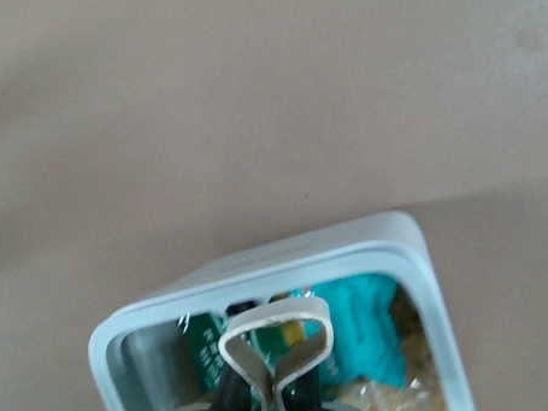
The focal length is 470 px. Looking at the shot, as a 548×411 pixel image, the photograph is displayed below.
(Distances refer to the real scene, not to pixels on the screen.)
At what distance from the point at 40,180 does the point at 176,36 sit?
5.80 inches

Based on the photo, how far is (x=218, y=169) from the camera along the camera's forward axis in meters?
0.306

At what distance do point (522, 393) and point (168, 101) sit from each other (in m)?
0.287

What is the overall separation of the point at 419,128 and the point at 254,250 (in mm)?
125

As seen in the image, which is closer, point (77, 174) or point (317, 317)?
point (317, 317)

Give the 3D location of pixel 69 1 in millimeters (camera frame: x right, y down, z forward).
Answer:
(-136, -136, 320)

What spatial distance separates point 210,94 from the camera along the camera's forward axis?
301 mm

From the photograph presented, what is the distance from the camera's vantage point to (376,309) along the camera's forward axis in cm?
20.3

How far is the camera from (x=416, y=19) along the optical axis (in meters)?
0.259

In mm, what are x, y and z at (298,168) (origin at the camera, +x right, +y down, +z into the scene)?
(15, -23, 291)

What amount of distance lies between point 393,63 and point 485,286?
14.2cm

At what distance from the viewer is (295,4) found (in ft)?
0.909

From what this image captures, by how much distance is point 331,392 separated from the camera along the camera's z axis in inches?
8.04

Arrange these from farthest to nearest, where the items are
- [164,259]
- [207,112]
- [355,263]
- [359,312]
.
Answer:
[164,259] > [207,112] > [359,312] > [355,263]

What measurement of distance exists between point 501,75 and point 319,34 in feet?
0.347

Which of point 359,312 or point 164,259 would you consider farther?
point 164,259

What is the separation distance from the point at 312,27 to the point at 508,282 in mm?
190

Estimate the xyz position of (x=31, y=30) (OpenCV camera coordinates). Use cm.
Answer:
(-16.7, -12.1, 33.2)

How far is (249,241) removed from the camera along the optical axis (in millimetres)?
307

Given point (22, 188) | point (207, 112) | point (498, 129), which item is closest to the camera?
point (498, 129)

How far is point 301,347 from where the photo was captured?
0.142m

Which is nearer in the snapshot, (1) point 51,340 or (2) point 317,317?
(2) point 317,317

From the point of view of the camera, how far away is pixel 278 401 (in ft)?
0.426
